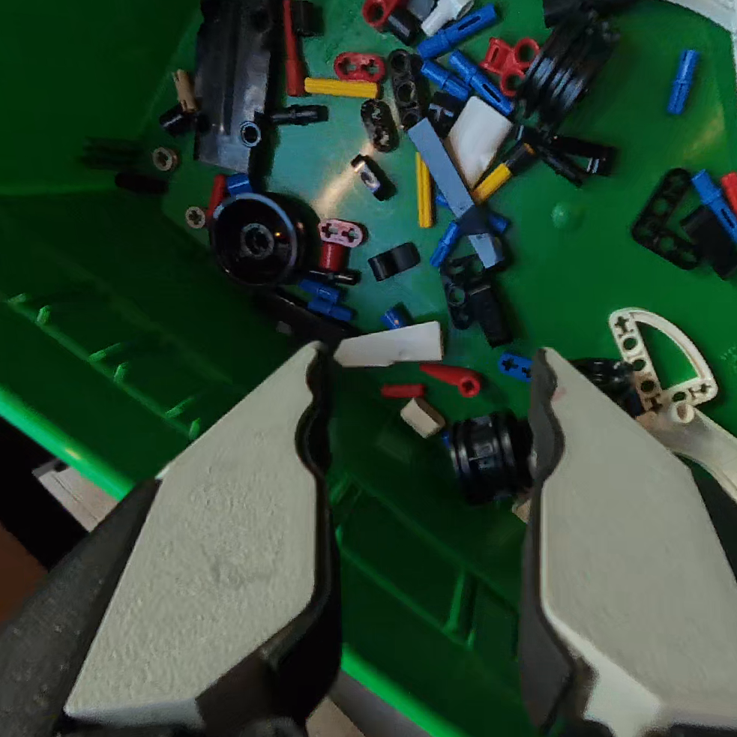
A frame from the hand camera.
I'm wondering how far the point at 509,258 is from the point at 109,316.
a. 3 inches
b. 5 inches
b
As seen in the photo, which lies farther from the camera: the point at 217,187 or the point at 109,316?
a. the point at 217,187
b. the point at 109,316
a
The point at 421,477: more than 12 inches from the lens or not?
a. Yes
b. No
b
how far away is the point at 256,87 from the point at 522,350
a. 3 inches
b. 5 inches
b
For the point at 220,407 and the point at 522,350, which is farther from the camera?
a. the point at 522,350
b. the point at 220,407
a
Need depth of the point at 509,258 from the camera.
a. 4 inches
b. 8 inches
b
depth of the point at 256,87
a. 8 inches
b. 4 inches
a
